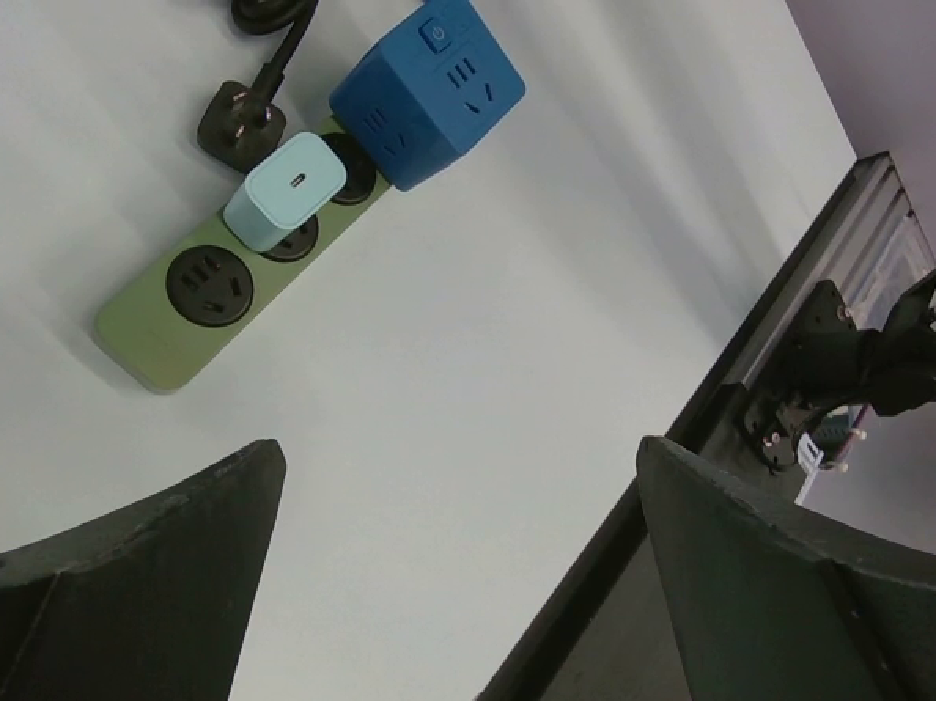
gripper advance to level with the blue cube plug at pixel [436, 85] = 19.2 cm
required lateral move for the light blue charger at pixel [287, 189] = left
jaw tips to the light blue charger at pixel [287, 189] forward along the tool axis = 14.0 cm
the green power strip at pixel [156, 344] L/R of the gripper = left
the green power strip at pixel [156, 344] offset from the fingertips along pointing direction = 9.8 cm
